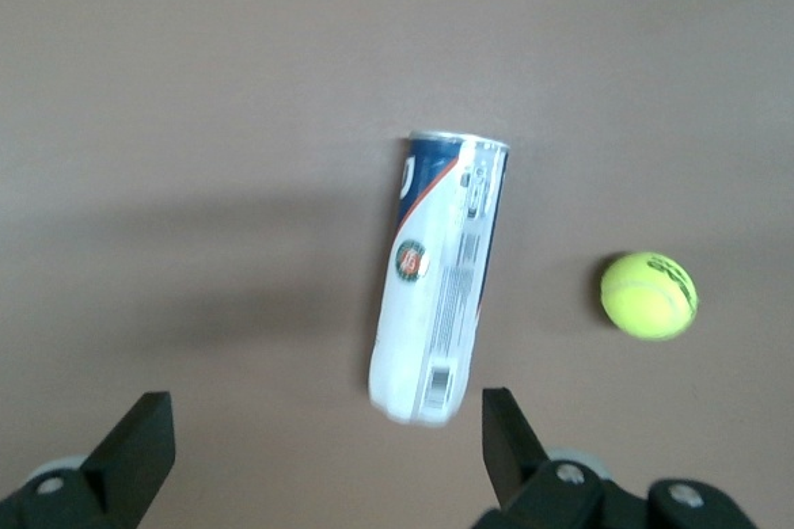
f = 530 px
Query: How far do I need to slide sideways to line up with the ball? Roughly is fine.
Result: Right 226 mm
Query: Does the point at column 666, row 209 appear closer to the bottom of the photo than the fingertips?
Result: No
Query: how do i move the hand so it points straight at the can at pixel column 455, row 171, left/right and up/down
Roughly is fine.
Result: Right 76 mm, up 61 mm
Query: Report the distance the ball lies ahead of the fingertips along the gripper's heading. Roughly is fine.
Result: 222 mm
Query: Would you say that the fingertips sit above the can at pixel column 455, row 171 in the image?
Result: No
